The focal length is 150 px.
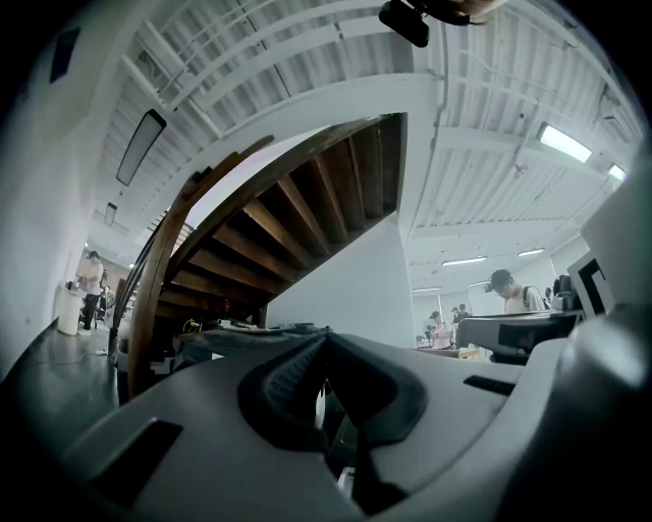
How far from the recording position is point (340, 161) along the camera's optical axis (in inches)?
46.74

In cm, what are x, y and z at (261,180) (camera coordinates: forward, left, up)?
(95.0, 45.3, 51.4)

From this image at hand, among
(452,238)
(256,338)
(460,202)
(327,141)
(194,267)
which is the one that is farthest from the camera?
(452,238)

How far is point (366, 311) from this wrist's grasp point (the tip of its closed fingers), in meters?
1.879

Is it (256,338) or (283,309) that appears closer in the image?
(256,338)

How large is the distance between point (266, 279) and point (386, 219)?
1.890m

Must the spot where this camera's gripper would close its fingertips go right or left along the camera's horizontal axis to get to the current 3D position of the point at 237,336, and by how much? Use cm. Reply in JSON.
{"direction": "left", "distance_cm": 41.6}

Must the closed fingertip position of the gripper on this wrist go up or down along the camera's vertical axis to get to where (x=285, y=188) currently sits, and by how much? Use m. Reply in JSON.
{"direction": "up", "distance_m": 0.556}

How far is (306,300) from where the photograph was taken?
2.058 m

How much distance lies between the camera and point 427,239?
2778 mm

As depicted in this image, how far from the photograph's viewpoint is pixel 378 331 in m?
1.693

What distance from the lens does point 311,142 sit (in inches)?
38.47

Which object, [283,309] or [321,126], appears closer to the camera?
[321,126]

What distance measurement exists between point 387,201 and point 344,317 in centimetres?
168.9

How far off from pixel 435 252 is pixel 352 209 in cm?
310.6

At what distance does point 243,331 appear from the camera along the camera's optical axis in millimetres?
683

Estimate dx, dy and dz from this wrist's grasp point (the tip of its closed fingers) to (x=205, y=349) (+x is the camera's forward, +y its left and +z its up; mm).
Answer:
(390, 533, -350)

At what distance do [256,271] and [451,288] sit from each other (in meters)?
5.797

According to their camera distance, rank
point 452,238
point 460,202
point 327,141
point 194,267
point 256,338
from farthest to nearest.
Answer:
point 452,238 > point 460,202 > point 194,267 > point 327,141 > point 256,338

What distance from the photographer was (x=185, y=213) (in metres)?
1.151

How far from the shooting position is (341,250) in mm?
2166

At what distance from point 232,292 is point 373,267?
5.850 feet

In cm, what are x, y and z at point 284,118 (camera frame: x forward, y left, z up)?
(94.6, 33.3, 107.2)

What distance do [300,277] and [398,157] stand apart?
1.944 m

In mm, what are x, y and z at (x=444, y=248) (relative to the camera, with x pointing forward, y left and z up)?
(3283, -2903, 185)

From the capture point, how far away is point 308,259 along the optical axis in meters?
1.995

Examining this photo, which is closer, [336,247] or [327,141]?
[327,141]
